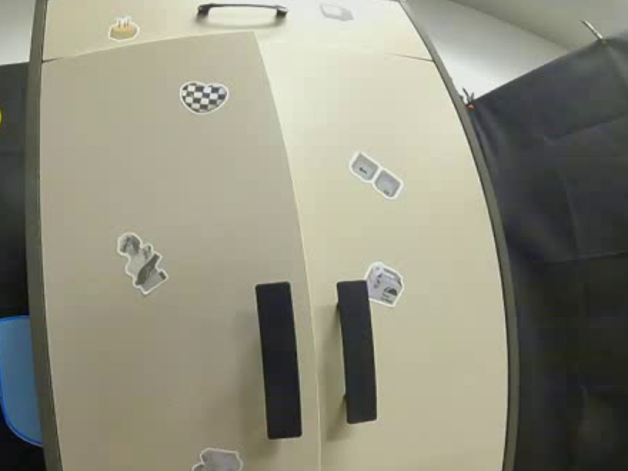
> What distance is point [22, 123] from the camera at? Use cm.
87.2 cm
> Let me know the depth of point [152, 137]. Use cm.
41.3 cm
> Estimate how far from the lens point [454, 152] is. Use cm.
52.2 cm
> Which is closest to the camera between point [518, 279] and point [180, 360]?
point [180, 360]
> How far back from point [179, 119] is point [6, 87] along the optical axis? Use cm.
46.4 cm
